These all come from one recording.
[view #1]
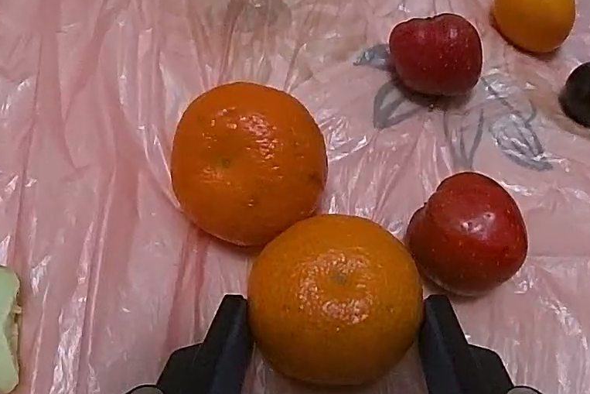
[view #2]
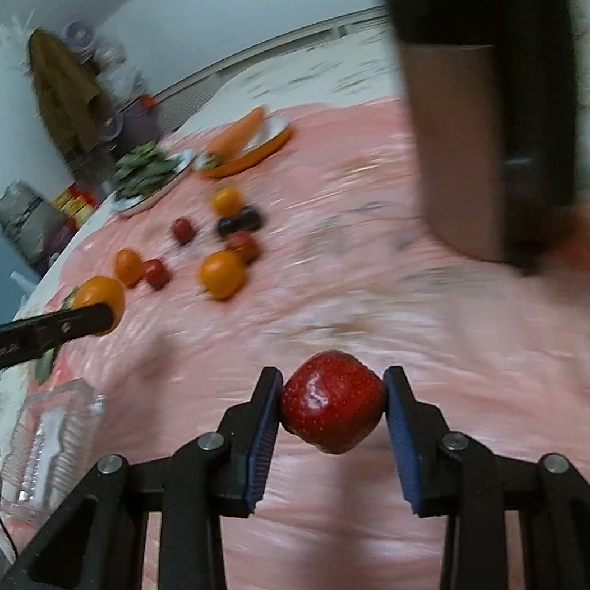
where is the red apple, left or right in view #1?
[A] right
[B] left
A

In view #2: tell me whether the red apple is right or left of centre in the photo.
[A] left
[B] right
A

